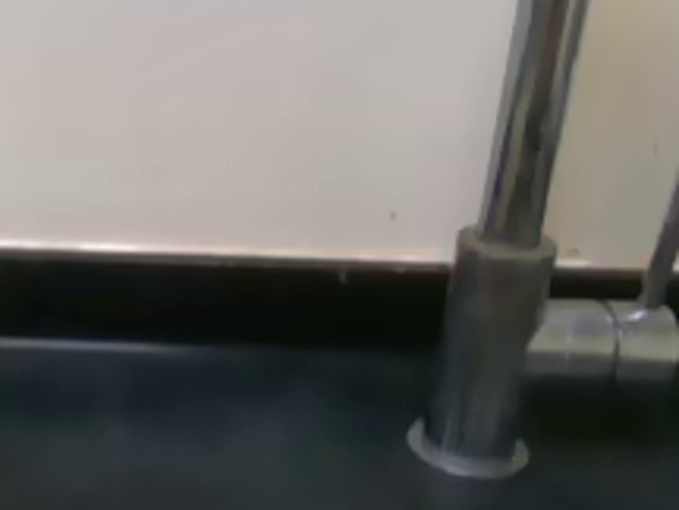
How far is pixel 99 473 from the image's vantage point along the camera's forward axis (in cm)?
39.9

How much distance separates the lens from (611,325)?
43.0cm

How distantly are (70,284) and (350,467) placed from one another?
16.1 cm

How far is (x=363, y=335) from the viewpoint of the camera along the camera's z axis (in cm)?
51.2

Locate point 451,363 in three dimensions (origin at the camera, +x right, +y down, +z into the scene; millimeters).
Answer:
(42, 44, 426)

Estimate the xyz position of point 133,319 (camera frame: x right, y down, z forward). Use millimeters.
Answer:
(-100, 31, 493)

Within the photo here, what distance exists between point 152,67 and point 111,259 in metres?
0.091

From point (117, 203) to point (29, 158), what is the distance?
0.153ft

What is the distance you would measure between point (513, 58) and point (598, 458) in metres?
0.175

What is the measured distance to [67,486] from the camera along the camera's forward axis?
1.279 feet

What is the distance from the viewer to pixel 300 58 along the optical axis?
47.5cm

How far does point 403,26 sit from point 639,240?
160 mm

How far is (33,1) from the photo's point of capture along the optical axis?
44.7cm

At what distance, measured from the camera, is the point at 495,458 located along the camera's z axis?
43.4 cm

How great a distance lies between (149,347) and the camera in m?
0.498

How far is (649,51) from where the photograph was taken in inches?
19.91

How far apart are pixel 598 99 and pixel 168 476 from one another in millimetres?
262

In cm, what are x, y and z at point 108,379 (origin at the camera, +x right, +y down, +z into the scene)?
(-10.7, 5.8, 46.8)
